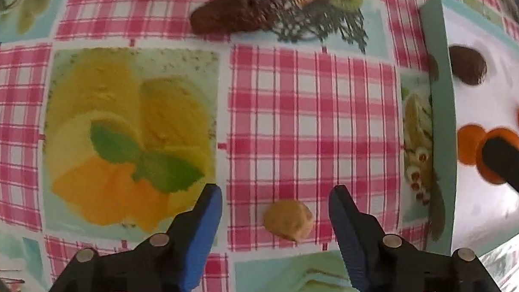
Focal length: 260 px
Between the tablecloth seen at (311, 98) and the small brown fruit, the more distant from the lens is the tablecloth.
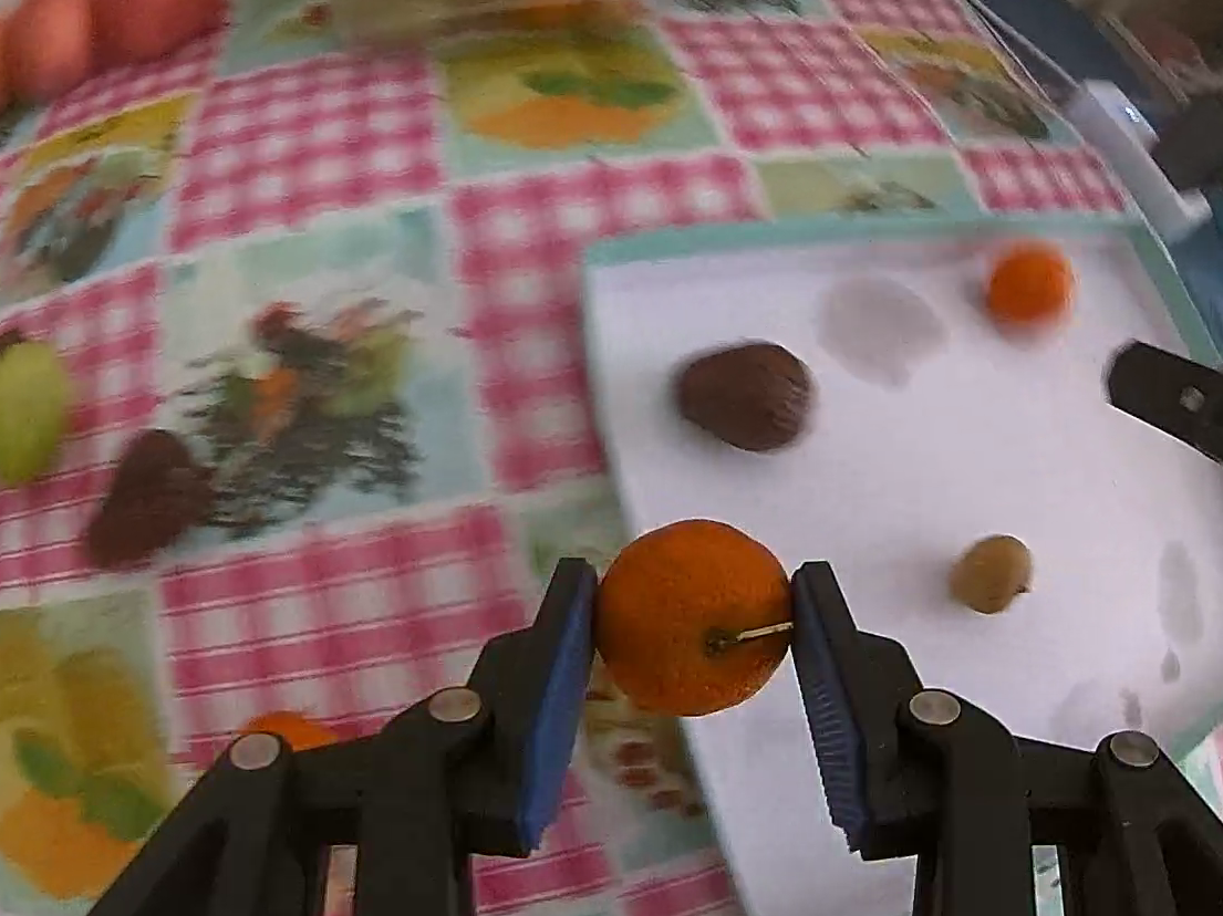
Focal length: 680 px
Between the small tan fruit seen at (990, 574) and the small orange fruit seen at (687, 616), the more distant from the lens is the small tan fruit.
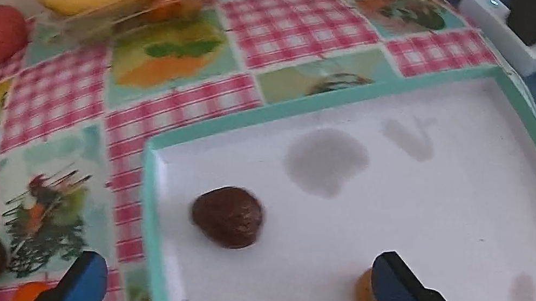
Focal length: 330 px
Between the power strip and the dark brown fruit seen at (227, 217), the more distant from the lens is the power strip.
